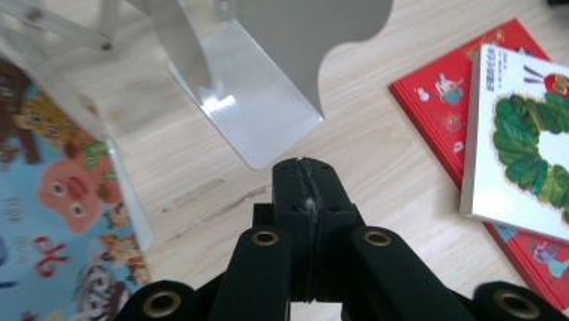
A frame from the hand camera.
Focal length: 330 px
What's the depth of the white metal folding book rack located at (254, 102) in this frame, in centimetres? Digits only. 30.4
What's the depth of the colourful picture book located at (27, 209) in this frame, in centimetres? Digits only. 17.3
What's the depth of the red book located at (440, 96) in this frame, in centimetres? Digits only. 32.4
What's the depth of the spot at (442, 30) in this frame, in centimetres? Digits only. 36.3
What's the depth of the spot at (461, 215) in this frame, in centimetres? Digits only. 30.5
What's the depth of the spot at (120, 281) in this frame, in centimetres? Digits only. 22.0
